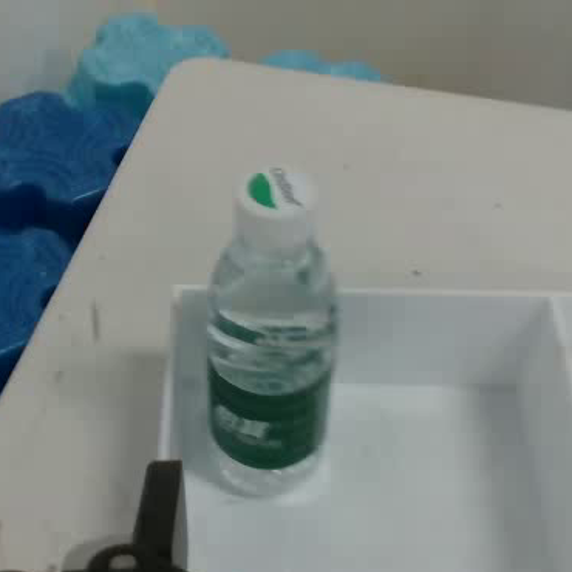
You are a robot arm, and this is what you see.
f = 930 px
Query: To push the smooth white cardboard box at 418,512 off the nearer of the photo's left and right edges, which side of it do I poke, right or left?
Result: left
Query: Suppose the arm on whichever side of the frame is closer handles the smooth white cardboard box at 418,512. Is that the left-side arm?
Result: no
